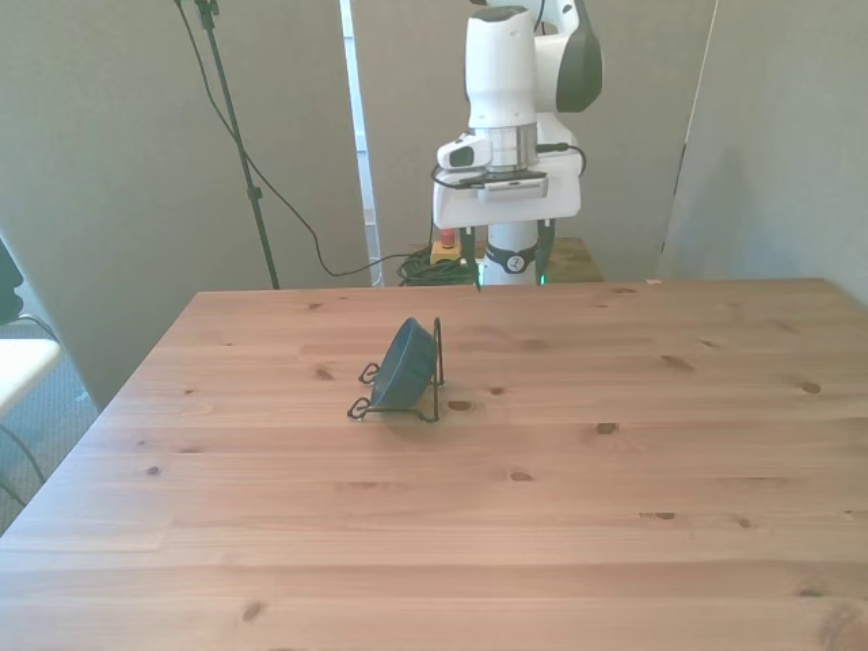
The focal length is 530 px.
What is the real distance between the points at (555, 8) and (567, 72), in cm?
16.1
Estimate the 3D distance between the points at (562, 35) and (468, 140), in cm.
18.2
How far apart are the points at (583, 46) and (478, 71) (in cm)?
14.8
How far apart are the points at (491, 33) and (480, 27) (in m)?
0.01
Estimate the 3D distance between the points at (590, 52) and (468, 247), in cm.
28.4
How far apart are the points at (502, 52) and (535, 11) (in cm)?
26.9
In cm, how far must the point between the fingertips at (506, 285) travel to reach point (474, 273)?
5.5
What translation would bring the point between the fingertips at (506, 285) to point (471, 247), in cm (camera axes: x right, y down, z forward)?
-5.4, -4.9, -3.7
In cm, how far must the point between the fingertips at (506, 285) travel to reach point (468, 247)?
8.4
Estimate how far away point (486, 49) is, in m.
0.60
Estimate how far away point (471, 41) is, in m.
0.61
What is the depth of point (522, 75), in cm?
61.5
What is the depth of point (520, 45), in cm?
60.2
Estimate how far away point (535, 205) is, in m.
0.70
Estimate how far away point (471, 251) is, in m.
0.73
